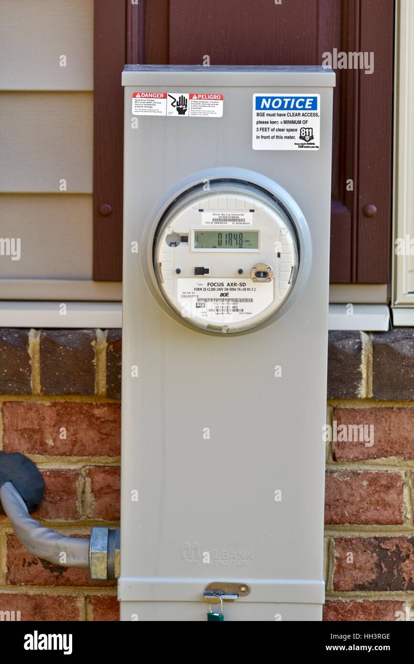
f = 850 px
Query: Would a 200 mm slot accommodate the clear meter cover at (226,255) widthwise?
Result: yes
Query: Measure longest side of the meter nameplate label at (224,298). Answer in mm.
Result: It measures roughly 106 mm.
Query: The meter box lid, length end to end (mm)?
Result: It's 238 mm long.
